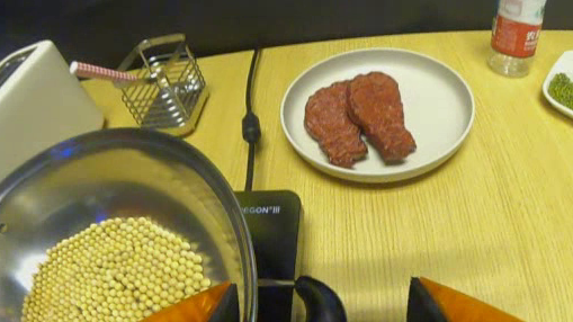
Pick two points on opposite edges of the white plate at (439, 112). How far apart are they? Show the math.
True size ≈ 20.6 cm
Opposite edges: (280, 115), (473, 115)
Size in pixels = 473 − 280 = 193 px
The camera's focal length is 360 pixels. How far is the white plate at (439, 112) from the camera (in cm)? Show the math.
Depth = focal length × true size ÷ size in pixels = 360 × 20.6 ÷ 193 = 38.4 cm
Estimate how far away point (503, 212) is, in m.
0.283
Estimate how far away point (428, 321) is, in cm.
11.7
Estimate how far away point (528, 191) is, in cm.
29.1
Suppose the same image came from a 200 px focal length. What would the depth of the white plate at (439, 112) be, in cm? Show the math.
Depth = focal length × true size ÷ size in pixels = 200 × 20.6 ÷ 193 = 21.3 cm
